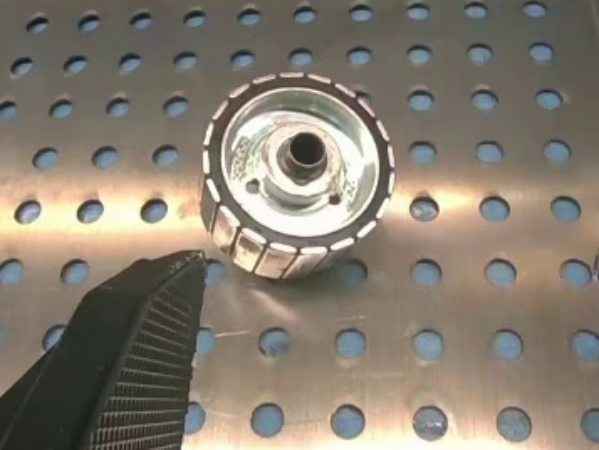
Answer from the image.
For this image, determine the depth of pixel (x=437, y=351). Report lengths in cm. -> ~15.8 centimetres
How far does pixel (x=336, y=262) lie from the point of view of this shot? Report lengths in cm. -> ~17.0 centimetres
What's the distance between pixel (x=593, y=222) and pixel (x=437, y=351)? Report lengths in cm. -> ~5.4 centimetres
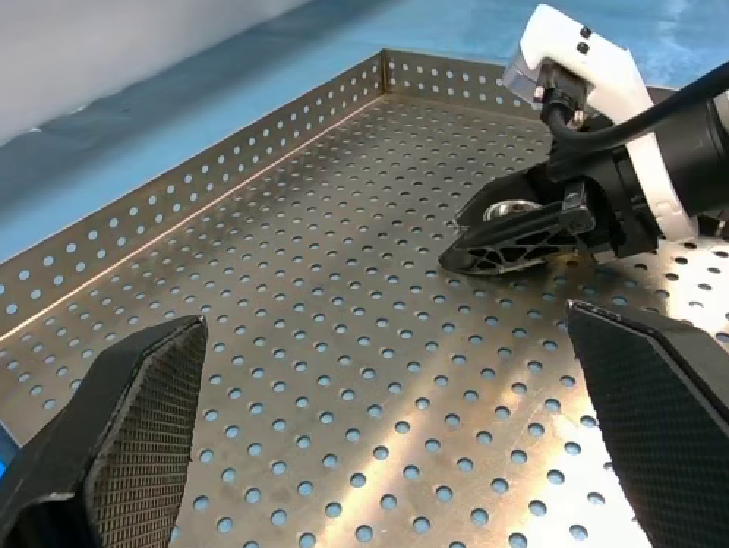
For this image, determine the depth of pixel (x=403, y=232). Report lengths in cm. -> ~32.6 centimetres
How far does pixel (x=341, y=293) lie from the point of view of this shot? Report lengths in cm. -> ~29.4 centimetres
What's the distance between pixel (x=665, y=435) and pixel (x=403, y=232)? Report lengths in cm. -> ~25.3 centimetres
